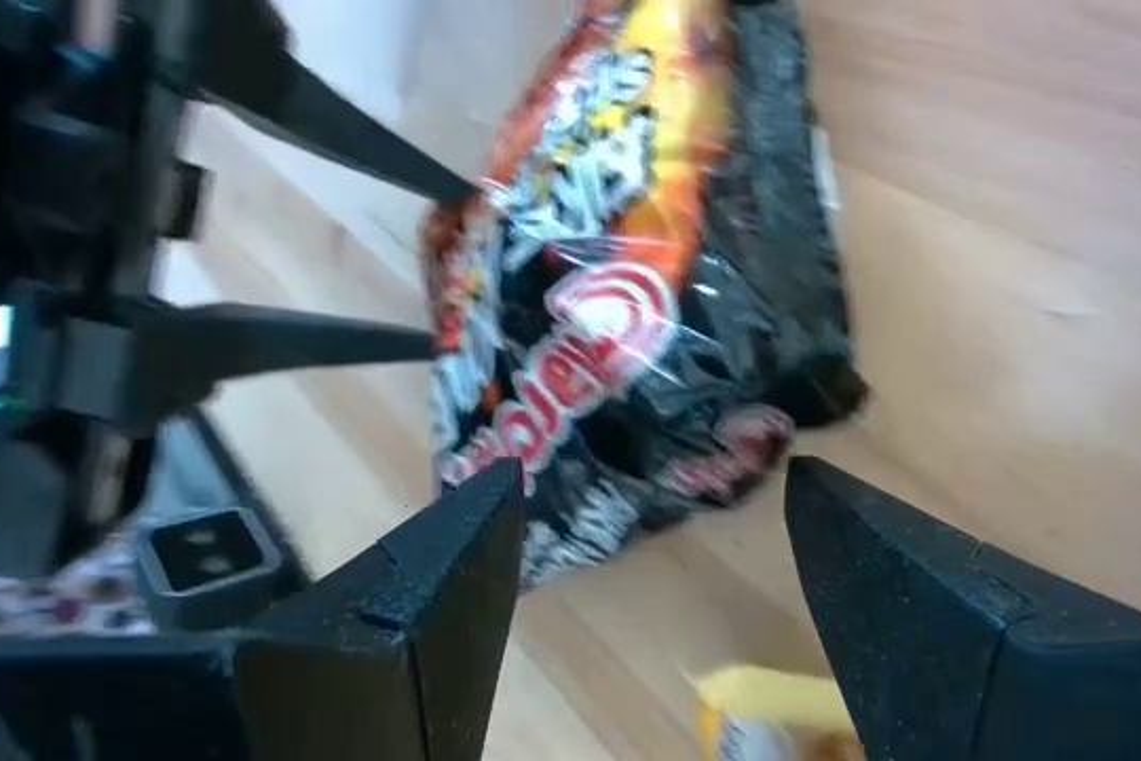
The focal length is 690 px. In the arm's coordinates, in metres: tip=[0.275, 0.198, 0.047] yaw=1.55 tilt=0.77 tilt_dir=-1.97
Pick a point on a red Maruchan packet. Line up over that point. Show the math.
Red Maruchan packet: pixel (637, 292)
Spot straight below the gripper: (766, 463)
Gap right in the image: about -0.021 m
Gap up in the image: about 0.033 m
Image right, in the arm's axes = (cos(yaw), sin(yaw)) = (cos(1.55), sin(1.55)) = (0.021, 1.000)
Image up, in the arm's axes = (-sin(yaw), cos(yaw)) = (-1.000, 0.021)
Move = gap right * image right + gap up * image up = -0.021 * (0.021, 1.000) + 0.033 * (-1.000, 0.021) = (-0.033, -0.020) m
Goal = tip + move = (0.275, 0.198) + (-0.033, -0.020) = (0.242, 0.178) m
Length of the move = sqrt((-0.033)^2 + (-0.020)^2) = 0.039 m
Lined up to begin with (within 0.02 m)? 0.039 >= 0.02, so no
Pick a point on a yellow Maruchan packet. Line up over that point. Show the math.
Yellow Maruchan packet: pixel (772, 711)
Spot straight below the gripper: (766, 463)
Gap right in the image: about 0.002 m
Gap up in the image: about -0.050 m
Image right, in the arm's axes = (cos(yaw), sin(yaw)) = (cos(1.55), sin(1.55)) = (0.021, 1.000)
Image up, in the arm's axes = (-sin(yaw), cos(yaw)) = (-1.000, 0.021)
Move = gap right * image right + gap up * image up = 0.002 * (0.021, 1.000) + (-0.050) * (-1.000, 0.021) = (0.050, 0.001) m
Goal = tip + move = (0.275, 0.198) + (0.050, 0.001) = (0.325, 0.199) m
Length of the move = sqrt(0.050^2 + 0.001^2) = 0.050 m
Lined up to begin with (within 0.02 m)? 0.050 >= 0.02, so no
